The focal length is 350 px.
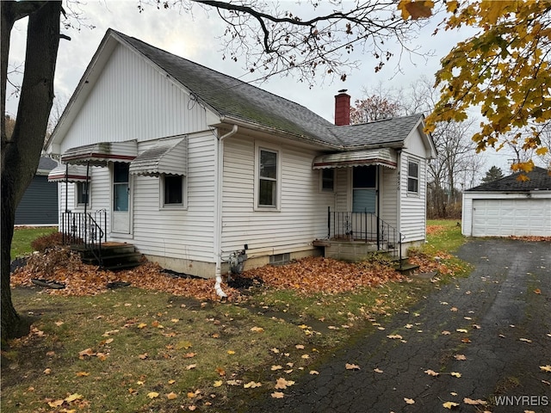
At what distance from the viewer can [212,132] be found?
800cm

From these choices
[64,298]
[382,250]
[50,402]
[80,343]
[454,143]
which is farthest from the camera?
[454,143]

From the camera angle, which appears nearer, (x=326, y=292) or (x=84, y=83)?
(x=326, y=292)

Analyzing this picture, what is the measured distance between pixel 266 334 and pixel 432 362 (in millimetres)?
2168

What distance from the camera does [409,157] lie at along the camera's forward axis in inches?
458

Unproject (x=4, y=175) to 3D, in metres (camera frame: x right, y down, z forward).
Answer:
(-3.55, -0.40, 4.55)

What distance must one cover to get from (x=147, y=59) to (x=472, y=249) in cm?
1467

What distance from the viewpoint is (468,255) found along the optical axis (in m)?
13.6

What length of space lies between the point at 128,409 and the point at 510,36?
5.30 metres

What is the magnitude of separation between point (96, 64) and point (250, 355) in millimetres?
9724

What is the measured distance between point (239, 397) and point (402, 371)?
188 cm

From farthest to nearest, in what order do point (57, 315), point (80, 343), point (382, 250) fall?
point (382, 250) > point (57, 315) > point (80, 343)

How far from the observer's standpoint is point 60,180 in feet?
37.3

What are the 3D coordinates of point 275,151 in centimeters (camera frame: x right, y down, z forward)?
(1, -153, 956)

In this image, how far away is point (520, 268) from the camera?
426 inches

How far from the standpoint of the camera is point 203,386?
11.4 ft

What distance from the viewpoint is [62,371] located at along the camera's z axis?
12.3 feet

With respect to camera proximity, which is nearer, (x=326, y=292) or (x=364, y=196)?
(x=326, y=292)

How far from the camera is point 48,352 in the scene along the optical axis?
4.23 meters

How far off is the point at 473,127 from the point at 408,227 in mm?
32627

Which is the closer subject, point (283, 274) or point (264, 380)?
point (264, 380)

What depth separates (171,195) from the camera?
897cm

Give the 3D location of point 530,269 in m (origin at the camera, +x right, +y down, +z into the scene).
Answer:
(7.83, 1.94, 10.64)
